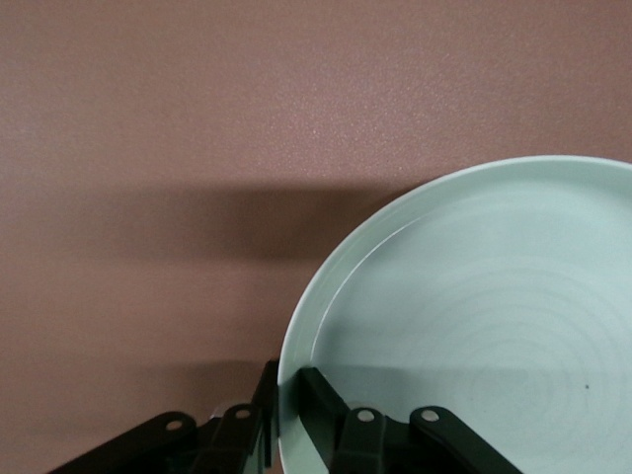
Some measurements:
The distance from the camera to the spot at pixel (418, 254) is 13.8 centimetres.
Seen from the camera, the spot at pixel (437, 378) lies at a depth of 14.5 centimetres.
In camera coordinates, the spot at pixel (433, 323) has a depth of 14.2 centimetres.
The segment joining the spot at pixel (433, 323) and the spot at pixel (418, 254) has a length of 2.7 centimetres.
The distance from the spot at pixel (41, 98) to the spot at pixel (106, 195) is 4.2 centimetres.
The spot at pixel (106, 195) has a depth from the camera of 14.8 centimetres.
